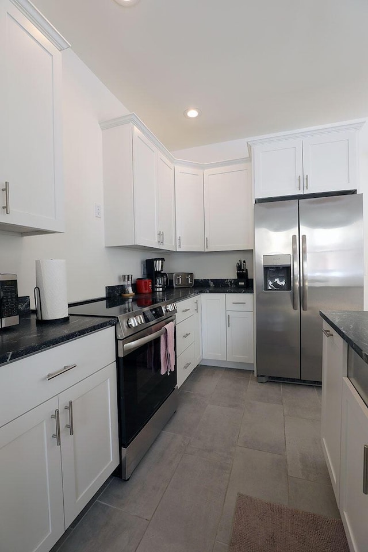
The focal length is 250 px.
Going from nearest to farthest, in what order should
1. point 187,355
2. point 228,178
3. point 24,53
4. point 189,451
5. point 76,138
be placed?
point 24,53 → point 189,451 → point 76,138 → point 187,355 → point 228,178

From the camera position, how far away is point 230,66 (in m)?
2.12

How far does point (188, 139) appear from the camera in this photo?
10.9 ft

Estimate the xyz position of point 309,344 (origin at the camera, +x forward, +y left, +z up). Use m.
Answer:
(2.51, -1.24, -0.68)

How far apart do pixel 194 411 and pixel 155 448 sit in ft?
1.66

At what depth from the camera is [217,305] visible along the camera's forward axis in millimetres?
2920

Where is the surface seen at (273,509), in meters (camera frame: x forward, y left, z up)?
(1.24, -0.44, -1.14)

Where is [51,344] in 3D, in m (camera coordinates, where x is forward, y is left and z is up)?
(0.96, 0.50, -0.26)

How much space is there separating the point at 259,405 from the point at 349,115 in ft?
10.7

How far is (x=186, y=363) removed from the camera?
2453 millimetres

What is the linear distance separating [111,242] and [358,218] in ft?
7.54

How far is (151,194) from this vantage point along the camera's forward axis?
2.53 metres

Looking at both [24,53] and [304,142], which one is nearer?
[24,53]

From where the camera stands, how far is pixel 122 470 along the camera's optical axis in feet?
4.55

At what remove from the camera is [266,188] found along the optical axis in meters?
2.69

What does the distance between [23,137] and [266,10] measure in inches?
69.1

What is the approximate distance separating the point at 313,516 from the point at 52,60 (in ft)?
8.66

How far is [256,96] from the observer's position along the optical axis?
2.49 meters

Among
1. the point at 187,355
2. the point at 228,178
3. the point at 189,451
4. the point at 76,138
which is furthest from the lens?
the point at 228,178

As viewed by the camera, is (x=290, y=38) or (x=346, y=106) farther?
(x=346, y=106)

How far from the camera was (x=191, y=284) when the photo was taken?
333 cm

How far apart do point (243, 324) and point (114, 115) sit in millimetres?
2521

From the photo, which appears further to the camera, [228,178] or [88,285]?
[228,178]
